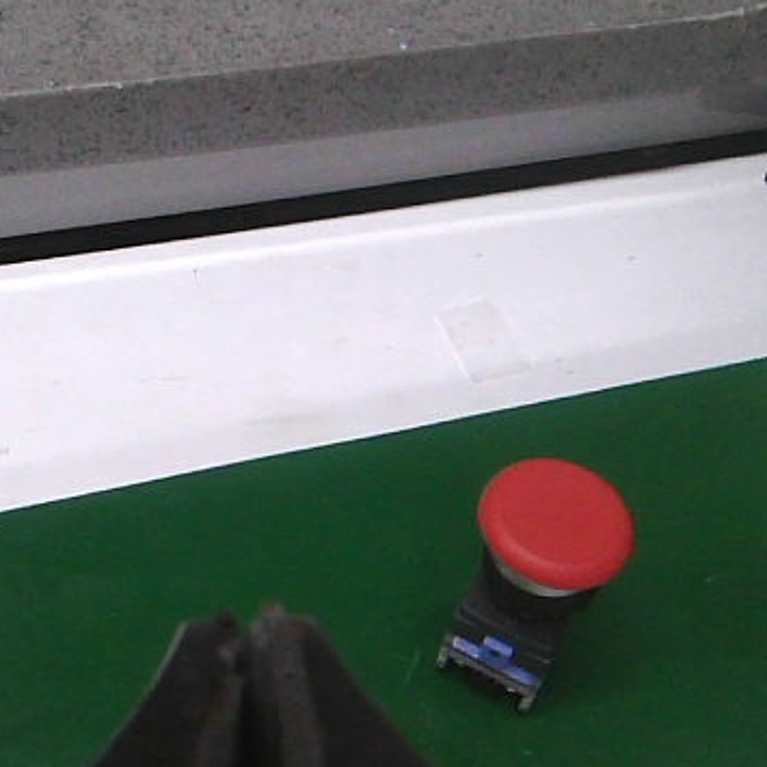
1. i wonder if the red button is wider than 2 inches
No.
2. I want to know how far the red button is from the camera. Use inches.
9.9 inches.
